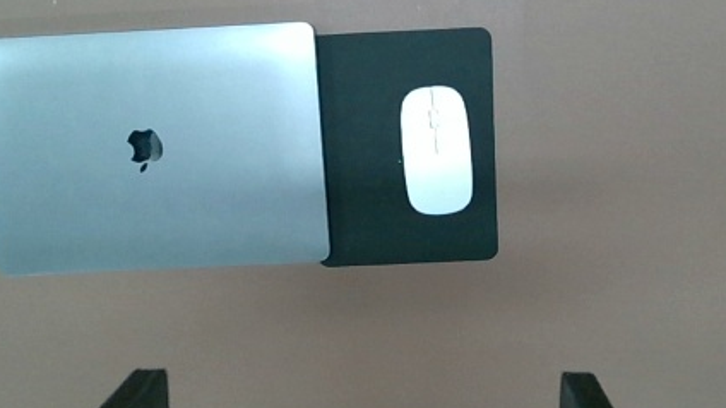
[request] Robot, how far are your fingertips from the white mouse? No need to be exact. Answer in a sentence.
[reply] Distance from the claw tips to the white mouse is estimated at 42 centimeters.
